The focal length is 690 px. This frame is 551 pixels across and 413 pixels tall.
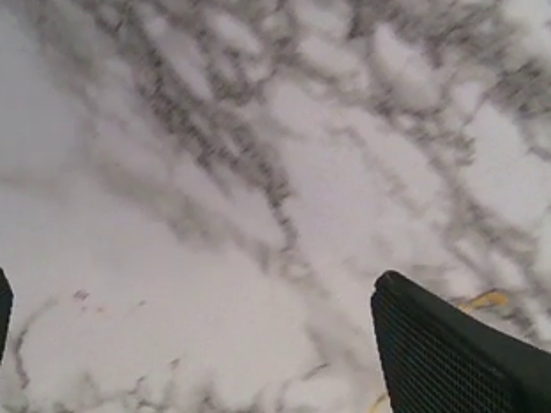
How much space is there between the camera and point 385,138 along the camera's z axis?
271mm

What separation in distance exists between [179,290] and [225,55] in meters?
0.082

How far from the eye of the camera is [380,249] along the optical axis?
267mm

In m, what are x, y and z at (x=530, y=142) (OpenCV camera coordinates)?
(0.109, -0.028, 0.309)

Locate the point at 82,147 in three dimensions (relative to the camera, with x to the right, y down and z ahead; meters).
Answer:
(-0.061, -0.019, 0.212)

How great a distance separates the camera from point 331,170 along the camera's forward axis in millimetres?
258

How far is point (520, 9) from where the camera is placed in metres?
0.309

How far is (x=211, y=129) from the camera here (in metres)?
0.234

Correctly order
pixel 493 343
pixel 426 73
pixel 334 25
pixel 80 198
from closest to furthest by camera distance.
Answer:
pixel 493 343 → pixel 80 198 → pixel 334 25 → pixel 426 73

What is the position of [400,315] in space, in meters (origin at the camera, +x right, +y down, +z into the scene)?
(0.023, 0.021, 0.136)

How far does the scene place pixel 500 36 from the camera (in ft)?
0.993

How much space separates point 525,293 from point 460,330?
20.8cm

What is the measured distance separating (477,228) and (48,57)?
0.182 metres

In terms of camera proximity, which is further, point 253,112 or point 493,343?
point 253,112

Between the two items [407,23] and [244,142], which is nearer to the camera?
[244,142]

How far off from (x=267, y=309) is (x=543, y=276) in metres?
0.135

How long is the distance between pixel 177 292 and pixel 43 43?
0.296 feet

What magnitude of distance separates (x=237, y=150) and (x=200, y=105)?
0.067ft

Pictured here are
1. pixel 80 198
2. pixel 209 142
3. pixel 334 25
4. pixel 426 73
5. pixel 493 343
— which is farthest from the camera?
pixel 426 73

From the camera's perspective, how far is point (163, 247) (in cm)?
22.4

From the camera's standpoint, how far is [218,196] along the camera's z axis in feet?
0.771

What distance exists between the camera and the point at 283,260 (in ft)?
0.809
